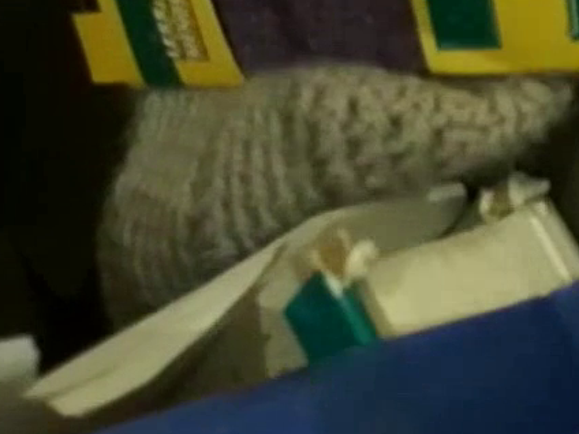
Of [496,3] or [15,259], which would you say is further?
[15,259]

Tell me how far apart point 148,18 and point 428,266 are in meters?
0.10

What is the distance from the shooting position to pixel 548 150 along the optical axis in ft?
0.58

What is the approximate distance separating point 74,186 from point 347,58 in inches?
6.69

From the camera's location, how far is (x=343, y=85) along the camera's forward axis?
0.580 ft

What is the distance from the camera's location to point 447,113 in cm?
16.6

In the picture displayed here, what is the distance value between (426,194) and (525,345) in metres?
0.03

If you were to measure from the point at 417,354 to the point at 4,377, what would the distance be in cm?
5.7

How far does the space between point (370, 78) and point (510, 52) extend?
0.083ft

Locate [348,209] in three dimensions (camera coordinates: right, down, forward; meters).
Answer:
(0.010, -0.001, 0.174)

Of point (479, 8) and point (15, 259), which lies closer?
point (479, 8)

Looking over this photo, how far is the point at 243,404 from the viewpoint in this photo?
139 millimetres

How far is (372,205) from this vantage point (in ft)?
0.57

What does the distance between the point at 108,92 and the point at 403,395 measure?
6.59 inches

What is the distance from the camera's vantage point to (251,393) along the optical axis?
0.464ft

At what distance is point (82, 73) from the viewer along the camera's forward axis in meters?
0.30

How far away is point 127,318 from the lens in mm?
243

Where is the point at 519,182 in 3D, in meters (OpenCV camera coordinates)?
(0.040, -0.006, 0.174)

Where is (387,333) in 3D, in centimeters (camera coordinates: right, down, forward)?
(1.5, 1.8, 15.2)

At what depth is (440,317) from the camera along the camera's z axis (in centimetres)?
15.6
